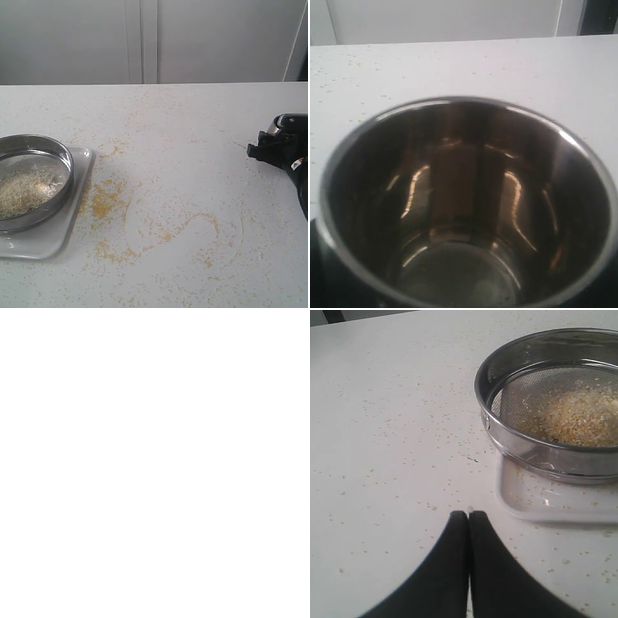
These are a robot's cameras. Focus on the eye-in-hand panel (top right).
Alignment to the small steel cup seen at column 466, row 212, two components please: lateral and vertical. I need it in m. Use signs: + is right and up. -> (0.003, 0.014)
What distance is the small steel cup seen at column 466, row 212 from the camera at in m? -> 0.103
